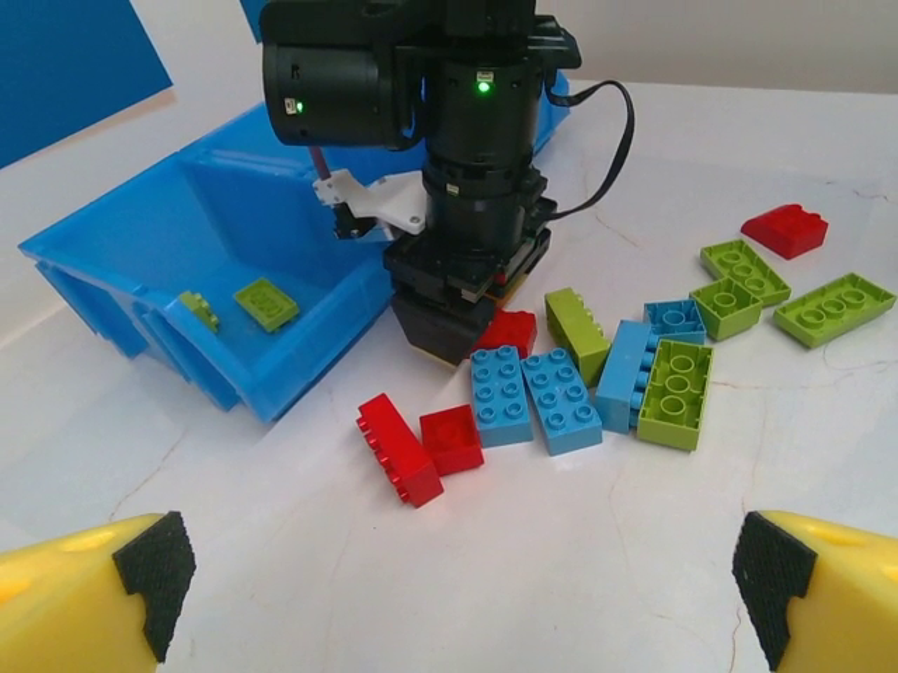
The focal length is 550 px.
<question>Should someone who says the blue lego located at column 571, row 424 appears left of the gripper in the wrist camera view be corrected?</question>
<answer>yes</answer>
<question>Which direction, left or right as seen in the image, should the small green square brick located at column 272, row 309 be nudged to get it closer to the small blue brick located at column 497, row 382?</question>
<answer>right</answer>
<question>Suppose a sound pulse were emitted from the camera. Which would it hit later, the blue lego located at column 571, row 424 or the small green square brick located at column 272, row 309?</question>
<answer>the small green square brick</answer>
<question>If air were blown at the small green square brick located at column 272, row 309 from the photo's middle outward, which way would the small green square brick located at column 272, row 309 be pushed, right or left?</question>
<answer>left</answer>
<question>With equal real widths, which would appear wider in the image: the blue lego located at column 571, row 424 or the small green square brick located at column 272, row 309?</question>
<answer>the blue lego</answer>
